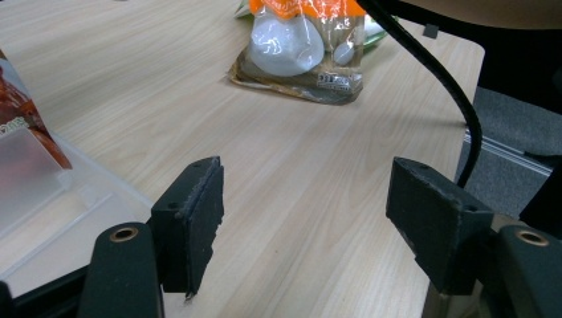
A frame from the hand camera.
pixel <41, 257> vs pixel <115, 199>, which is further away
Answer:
It's pixel <115, 199>.
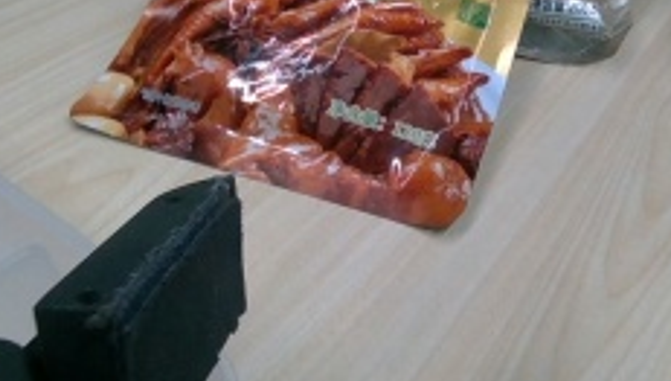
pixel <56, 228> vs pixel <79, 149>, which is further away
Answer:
It's pixel <79, 149>.
